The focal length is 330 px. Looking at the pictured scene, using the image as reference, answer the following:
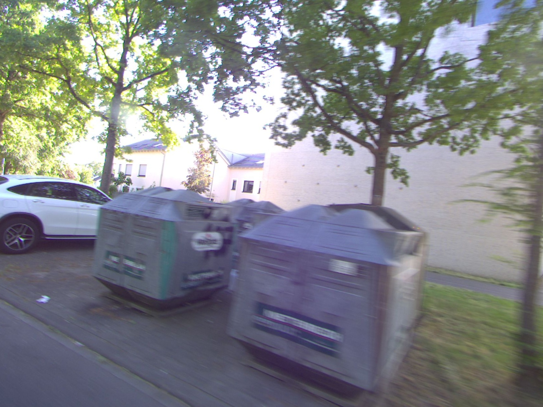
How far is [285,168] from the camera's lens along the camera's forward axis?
23.1 meters

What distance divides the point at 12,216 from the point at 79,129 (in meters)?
17.9

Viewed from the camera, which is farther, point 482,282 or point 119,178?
point 119,178

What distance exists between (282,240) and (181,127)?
14421mm

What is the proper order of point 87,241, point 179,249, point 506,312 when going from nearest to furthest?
point 179,249 → point 506,312 → point 87,241

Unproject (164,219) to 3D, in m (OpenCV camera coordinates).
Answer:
(-1.31, 0.19, 4.11)

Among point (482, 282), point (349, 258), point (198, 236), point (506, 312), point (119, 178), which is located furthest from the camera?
point (119, 178)

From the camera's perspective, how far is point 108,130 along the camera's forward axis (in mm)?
14767

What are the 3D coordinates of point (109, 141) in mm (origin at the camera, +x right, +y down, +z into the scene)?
(-7122, -2608, 14757)

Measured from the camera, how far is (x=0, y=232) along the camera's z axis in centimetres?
647

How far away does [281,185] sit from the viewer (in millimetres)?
23229

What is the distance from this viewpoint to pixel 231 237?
5166 millimetres

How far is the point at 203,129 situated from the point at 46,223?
32.0ft

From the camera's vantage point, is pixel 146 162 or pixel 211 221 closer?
pixel 211 221

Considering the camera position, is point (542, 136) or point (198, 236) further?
point (198, 236)

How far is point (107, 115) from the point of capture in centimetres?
1468

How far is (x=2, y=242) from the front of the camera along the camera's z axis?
21.4 feet

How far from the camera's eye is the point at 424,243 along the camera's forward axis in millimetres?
5172

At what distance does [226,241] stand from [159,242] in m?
1.12

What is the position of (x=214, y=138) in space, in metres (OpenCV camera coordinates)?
(-2.70, -2.97, 16.03)

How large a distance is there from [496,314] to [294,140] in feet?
28.0

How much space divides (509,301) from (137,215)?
9.28 m

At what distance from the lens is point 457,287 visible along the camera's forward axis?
10.5 meters
